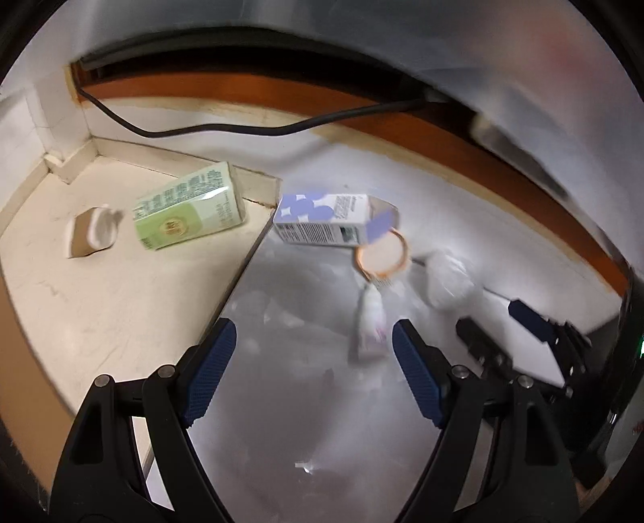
Which lies at the greater depth: the green carton near 189,205 or the orange wrapper near 380,254? Answer: The orange wrapper
Straight-line distance, the surface at 164,387 to the green carton near 189,205 in mm? Answer: 205 mm
Estimate the camera's range to the small white bottle near 370,322. [mm] Answer: 245 mm
Of the surface at 506,303 and the surface at 354,180, which lies nearer to the camera? Answer: The surface at 354,180
What's the range from the camera to the surface at 164,387 in mm? Answer: 62 mm
Is the surface at 222,301 at less than 100 mm from the camera? Answer: No
Could you estimate how far the surface at 155,361 is from the camera in mm? Answer: 198 mm
What's the distance from my viewpoint to the surface at 367,161 in mm? Answer: 207 mm
